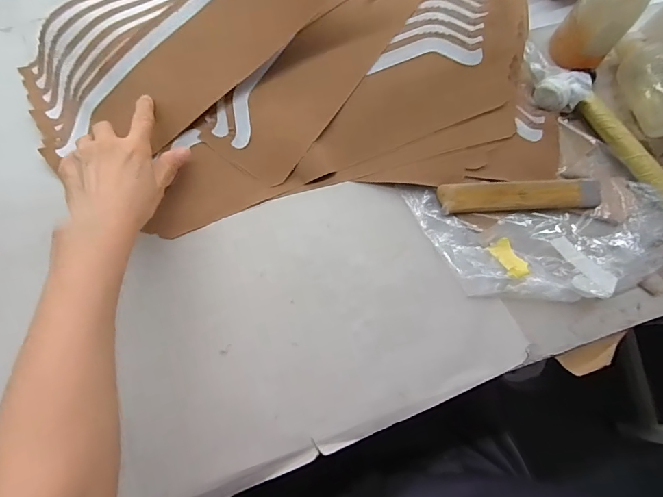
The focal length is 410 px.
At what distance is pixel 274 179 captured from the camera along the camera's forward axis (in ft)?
1.44

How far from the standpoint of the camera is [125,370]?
13.96 inches

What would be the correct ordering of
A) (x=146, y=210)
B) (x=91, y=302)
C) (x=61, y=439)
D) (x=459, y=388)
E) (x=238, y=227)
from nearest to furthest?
(x=61, y=439) < (x=91, y=302) < (x=146, y=210) < (x=459, y=388) < (x=238, y=227)

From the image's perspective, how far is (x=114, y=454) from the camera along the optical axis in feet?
0.86

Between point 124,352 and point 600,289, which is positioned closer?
point 124,352

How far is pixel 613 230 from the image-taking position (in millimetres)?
441

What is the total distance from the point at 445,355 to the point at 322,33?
1.178ft

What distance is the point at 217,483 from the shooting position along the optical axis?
0.35 m

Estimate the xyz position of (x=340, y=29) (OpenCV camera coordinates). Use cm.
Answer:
(0.9, -23.7, 44.6)

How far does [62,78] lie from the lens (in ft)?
1.46

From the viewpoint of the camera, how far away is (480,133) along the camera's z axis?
45.4 cm

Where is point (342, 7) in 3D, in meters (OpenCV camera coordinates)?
(0.013, -0.268, 0.457)

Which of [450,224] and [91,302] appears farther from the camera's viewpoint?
[450,224]

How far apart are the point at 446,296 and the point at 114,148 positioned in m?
0.33

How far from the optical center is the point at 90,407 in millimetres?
250

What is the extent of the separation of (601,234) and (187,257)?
0.43m

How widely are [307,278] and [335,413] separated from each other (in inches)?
4.99

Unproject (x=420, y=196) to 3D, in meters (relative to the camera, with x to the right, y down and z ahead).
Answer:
(0.094, -0.055, 0.437)

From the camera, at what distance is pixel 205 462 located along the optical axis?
0.35 metres

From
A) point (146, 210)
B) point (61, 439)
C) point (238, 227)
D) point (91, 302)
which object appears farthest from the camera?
point (238, 227)

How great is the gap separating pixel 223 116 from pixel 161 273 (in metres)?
0.17

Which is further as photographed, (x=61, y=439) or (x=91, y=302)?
(x=91, y=302)

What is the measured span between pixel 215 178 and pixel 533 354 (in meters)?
0.36
